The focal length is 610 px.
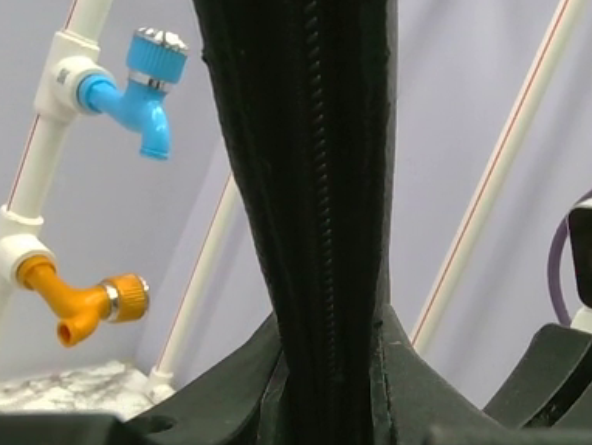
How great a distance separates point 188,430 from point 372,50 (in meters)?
0.048

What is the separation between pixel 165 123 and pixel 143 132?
1.6cm

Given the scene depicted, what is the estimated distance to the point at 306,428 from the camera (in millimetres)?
94

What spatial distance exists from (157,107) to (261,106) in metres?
0.384

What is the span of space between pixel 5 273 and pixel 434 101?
1.862 ft

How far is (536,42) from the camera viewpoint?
0.754 metres

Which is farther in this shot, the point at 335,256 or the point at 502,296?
the point at 502,296

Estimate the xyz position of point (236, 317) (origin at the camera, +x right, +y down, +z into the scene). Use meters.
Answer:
(-0.093, 0.152, 0.984)

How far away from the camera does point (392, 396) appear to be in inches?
3.37

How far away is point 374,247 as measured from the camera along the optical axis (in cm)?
7.8

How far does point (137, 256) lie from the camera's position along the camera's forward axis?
97.7cm

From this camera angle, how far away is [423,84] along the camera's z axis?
834mm

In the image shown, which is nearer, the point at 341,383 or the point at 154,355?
the point at 341,383

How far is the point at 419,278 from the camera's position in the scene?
82.6 cm

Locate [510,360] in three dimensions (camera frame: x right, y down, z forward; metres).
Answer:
(0.279, 0.179, 0.759)

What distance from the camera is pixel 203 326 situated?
101.6 centimetres

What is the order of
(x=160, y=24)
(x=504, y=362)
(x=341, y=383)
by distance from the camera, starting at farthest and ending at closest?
(x=160, y=24), (x=504, y=362), (x=341, y=383)

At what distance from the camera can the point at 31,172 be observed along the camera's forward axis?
0.506 m

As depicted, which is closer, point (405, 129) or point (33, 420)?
point (33, 420)

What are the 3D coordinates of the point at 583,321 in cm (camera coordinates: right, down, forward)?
(10.3, 3.6, 20.7)

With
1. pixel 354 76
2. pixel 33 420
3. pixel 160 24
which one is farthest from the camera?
pixel 160 24

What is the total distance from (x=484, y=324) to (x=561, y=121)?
279 millimetres

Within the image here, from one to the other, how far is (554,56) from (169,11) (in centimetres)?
49.6
